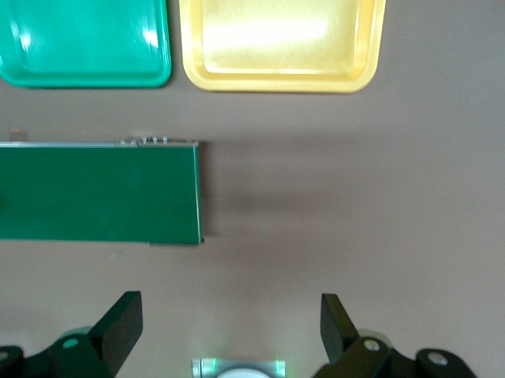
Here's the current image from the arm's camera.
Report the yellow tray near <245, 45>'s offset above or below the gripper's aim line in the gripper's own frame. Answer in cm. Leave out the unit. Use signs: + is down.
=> -23.4
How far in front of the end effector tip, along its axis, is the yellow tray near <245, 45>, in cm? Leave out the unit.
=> 29.7
